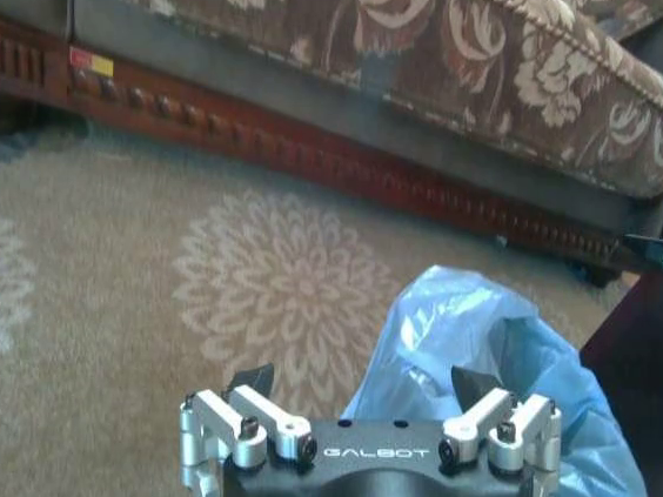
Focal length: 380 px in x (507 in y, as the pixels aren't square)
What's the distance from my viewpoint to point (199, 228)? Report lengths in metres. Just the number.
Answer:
0.686
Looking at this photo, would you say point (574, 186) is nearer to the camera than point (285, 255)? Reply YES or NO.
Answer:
NO
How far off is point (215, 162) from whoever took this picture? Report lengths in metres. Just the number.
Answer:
0.826
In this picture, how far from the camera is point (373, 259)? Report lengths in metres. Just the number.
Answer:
0.836
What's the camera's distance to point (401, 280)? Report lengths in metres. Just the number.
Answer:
0.824
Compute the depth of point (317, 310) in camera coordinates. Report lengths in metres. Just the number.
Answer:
0.673
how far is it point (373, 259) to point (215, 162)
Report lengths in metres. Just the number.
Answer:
0.372
